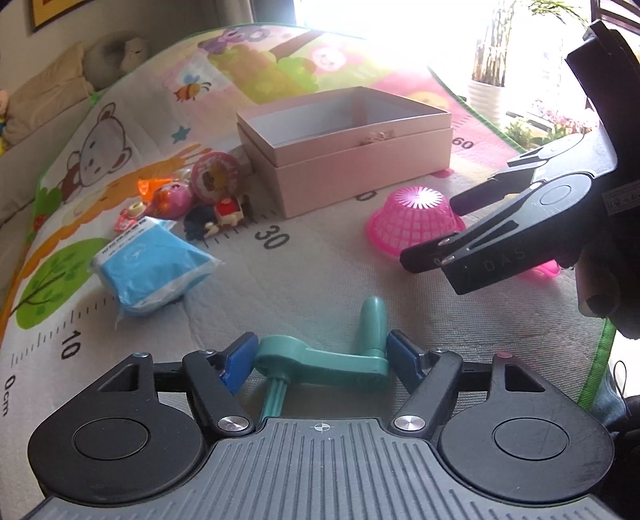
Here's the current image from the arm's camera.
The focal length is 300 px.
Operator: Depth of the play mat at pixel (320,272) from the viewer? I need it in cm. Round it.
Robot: 22 centimetres.
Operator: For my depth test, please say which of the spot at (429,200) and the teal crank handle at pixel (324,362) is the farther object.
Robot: The spot at (429,200).
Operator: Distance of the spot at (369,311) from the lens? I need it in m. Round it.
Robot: 0.16 metres.
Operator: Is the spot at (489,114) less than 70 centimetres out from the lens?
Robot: Nope.
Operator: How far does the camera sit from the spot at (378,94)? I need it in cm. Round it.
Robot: 37 centimetres.
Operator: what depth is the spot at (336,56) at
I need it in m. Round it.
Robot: 0.52 metres.
